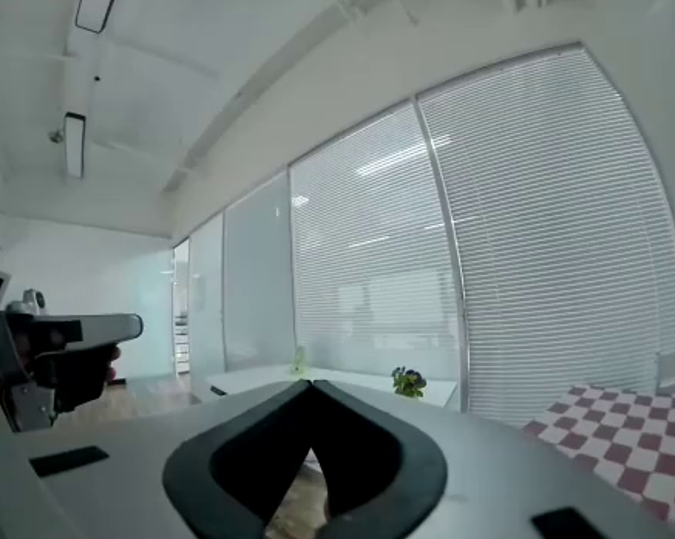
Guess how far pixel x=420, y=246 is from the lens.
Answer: 3.7 feet
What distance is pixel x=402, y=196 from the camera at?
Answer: 4.0 feet
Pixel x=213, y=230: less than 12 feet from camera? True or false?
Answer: True
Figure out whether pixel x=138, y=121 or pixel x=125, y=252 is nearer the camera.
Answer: Pixel x=138, y=121
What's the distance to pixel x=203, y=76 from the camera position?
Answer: 5.2 feet
